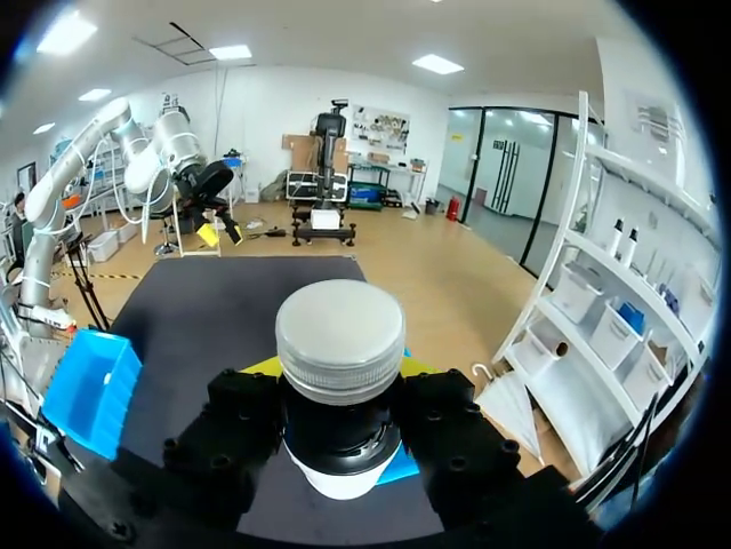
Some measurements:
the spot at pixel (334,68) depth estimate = 3.14 m
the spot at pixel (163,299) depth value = 0.48 m
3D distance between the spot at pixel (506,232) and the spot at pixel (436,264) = 1.63 m
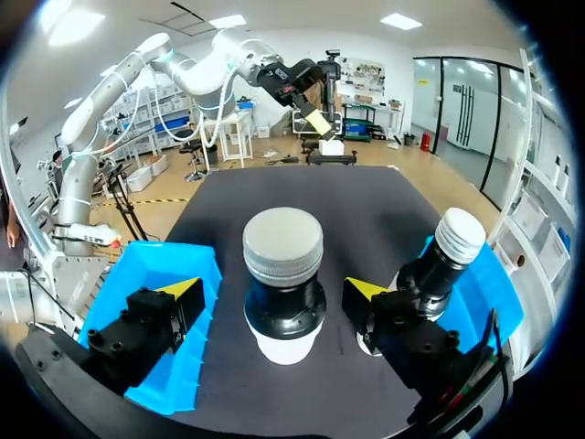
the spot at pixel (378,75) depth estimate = 3.11 m
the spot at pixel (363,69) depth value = 3.09 m
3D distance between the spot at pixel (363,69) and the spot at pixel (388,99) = 0.91 m
